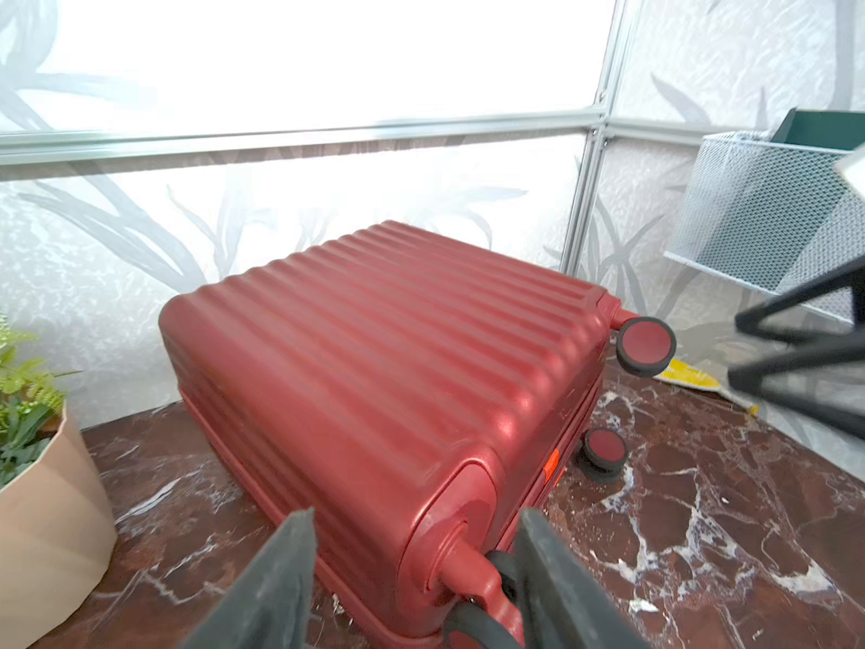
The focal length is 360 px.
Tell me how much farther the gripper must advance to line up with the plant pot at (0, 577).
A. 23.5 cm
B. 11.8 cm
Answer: B
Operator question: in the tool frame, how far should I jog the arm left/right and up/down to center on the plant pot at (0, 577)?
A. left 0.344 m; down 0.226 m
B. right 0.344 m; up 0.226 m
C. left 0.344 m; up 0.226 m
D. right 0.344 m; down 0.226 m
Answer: A
